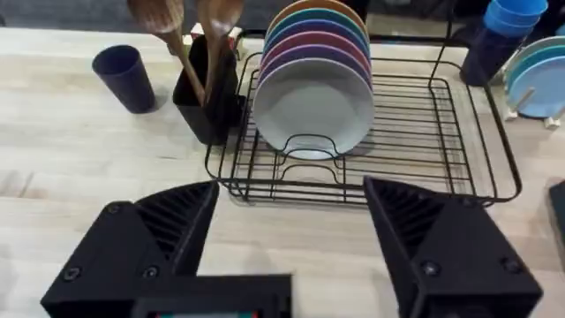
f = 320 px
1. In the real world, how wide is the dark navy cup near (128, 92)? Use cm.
6.6 centimetres.
